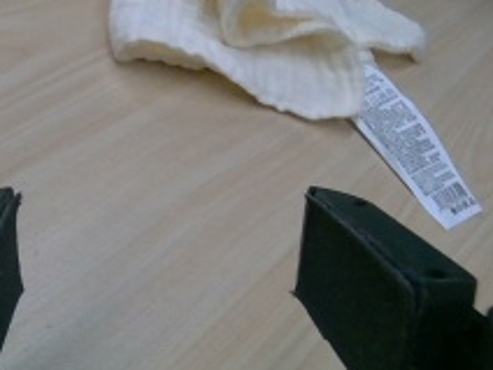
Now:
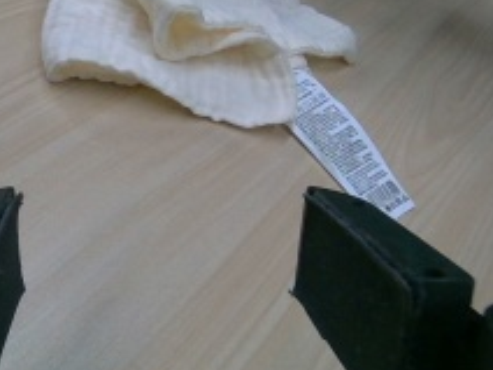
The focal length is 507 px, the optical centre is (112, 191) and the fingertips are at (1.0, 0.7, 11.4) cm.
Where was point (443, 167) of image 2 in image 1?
out of view
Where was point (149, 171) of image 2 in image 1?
[214, 155]
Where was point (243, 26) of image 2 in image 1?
[313, 16]
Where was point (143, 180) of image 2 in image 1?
[207, 164]
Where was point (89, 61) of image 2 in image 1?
[159, 42]
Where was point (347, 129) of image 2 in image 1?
[415, 126]
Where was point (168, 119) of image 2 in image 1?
[233, 106]
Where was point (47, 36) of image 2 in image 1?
[115, 15]
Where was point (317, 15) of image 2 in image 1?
[385, 10]
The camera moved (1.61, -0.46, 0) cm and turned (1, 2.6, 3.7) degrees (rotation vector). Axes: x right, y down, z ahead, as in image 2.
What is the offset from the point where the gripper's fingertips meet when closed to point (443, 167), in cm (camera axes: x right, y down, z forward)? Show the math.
Match in image 1: out of view, so can't triangulate
Depth ≈ 25.8 cm
Right of the camera ≈ 17.1 cm
Down from the camera ≈ -1.2 cm
From the fingertips = (right, down, depth) − fingertips = (17.1, -1.2, 25.8) − (1.0, 0.7, 11.4) = (16.1, -1.9, 14.4) cm
Is that point where the fingertips would close? no
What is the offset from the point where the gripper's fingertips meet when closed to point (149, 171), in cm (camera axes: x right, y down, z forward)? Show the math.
Match in image 1: (214, 155)
Lens distortion: small
Corrected for the turn = (214, 155) rotated by (-1, -2.6, -3.7) degrees = (188, 158)
Shift in x = 188 − 149 = 39 px
Pixels from centre = 188 − 112 = 76 px
Depth = (focal length × move right − pixels from centre × move ahead) ÷ shift = (507 × 1.61 − 76 × 0) ÷ 39 = (816.27 − 0) ÷ 39 = 816.27 ÷ 39 = 20.9 cm
Right of the camera = (x − centre x) × depth ÷ focal length = (149 − 112) × 20.9 ÷ 507 = 1.5 cm
Down from the camera = (y − centre y) × depth ÷ focal length = (171 − 191) × 20.9 ÷ 507 = -0.8 cm
From the fingertips = (right, down, depth) − fingertips = (1.5, -0.8, 20.9) − (1.0, 0.7, 11.4) = (0.5, -1.5, 9.5) cm
Is that point where the fingertips would close? no
